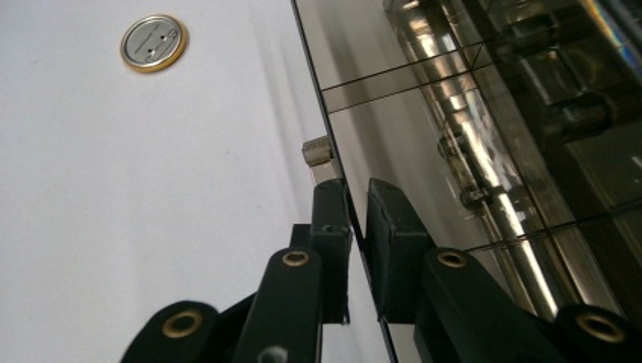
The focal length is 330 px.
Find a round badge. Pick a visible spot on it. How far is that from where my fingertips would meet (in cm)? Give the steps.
Where the fingertips would meet: at (346, 200), depth ≈ 11.2 cm
Round badge: at (155, 40), depth ≈ 21.3 cm
Forward = object depth − fingertip depth = 21.3 − 11.2 = 10.1 cm
Right of the fingertips ≈ -11.7 cm
Down from the fingertips ≈ -9.9 cm
Straight-line distance = √(forward² + right² + down²) = √(10.1² + (-11.7)² + (-9.9)²) = 18.4 cm
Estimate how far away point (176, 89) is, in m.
0.20
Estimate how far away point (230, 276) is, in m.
0.16
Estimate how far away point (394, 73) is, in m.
0.19
